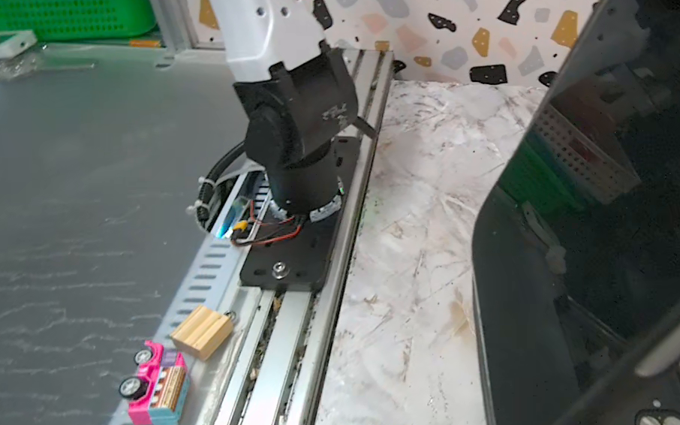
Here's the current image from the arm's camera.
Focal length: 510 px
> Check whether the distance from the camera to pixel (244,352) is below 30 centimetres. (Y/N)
N
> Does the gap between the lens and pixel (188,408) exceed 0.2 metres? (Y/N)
Y
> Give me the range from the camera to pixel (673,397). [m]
Estimated at 0.328 metres.
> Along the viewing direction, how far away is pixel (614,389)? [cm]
Its depth is about 7.1 centimetres.
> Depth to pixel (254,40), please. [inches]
Approximately 15.5 inches.
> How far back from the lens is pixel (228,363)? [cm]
41.6 centimetres, roughly.
